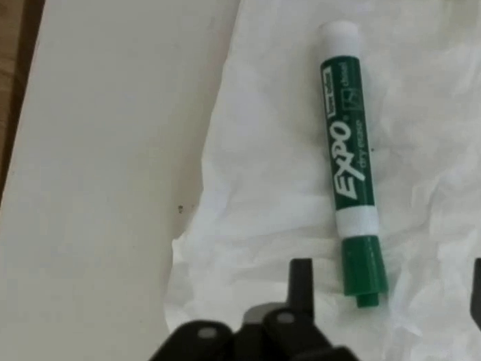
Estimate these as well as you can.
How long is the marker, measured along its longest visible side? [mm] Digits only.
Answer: 118
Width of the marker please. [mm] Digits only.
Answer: 16
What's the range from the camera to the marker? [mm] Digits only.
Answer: 198
